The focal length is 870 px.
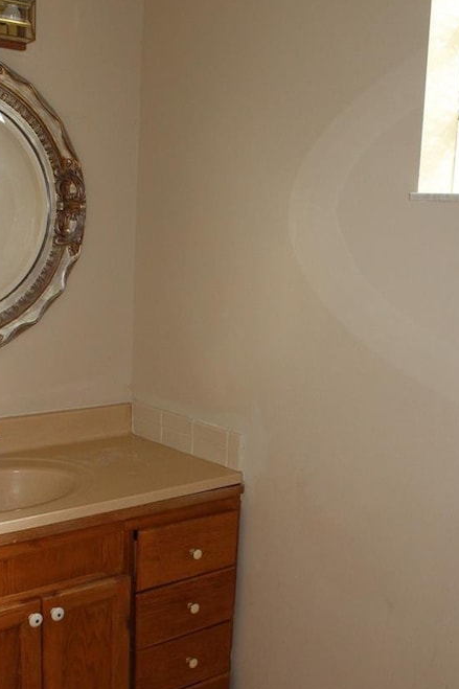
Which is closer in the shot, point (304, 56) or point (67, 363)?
point (304, 56)

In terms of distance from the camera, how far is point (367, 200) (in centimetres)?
198

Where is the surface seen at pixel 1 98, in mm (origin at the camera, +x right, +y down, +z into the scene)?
(-592, -636, 2300)

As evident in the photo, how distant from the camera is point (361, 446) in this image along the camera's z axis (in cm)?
202

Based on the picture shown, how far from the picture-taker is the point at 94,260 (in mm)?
2574

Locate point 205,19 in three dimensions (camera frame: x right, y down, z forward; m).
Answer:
(-0.06, -0.86, 2.37)

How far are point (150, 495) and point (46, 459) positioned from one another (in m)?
0.40

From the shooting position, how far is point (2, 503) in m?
2.27

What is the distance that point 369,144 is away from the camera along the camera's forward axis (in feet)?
6.46

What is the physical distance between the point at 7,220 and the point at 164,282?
0.48 meters

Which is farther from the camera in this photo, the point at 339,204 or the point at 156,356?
the point at 156,356

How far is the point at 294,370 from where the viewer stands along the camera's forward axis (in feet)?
7.12

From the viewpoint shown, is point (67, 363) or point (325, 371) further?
point (67, 363)

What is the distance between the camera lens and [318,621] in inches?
84.2

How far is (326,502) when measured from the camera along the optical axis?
6.92ft

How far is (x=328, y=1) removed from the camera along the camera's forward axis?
80.8 inches

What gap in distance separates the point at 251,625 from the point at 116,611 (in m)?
0.42

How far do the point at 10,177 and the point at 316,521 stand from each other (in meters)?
1.21

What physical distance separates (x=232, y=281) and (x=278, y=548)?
0.71 metres

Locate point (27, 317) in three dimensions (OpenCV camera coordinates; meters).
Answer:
(-0.56, -0.07, 2.42)

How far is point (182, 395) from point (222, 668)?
766mm
